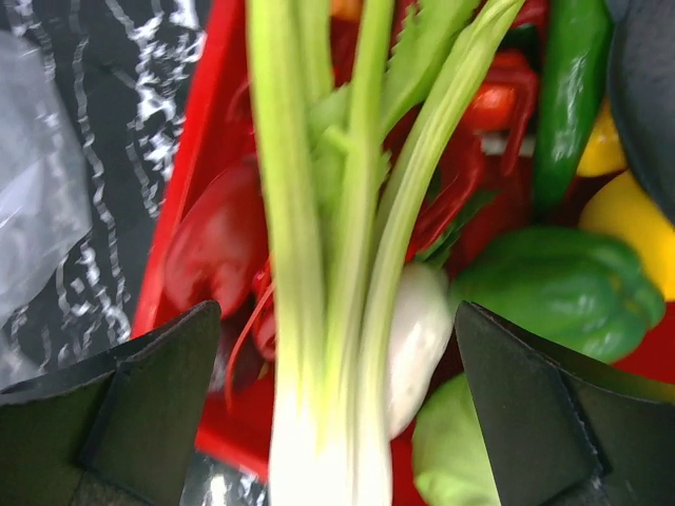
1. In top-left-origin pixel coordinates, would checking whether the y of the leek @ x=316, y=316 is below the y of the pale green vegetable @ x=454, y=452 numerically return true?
Yes
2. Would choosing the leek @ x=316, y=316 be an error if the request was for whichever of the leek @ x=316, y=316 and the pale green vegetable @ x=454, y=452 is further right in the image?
Yes
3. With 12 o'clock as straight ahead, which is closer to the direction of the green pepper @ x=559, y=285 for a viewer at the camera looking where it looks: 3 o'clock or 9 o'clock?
3 o'clock
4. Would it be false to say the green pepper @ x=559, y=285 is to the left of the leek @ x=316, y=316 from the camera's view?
Yes
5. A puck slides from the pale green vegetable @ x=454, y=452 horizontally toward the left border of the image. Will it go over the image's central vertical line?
Yes
